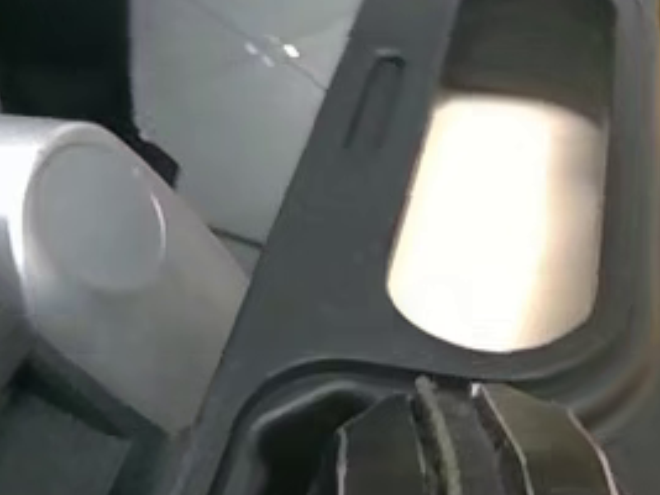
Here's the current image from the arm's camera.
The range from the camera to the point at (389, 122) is 13.9 cm.
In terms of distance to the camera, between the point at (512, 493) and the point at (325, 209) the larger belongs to the point at (325, 209).
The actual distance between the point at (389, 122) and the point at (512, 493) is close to 7.7 cm.
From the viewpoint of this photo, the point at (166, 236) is 36.7 cm away.
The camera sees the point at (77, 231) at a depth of 32.9 cm.
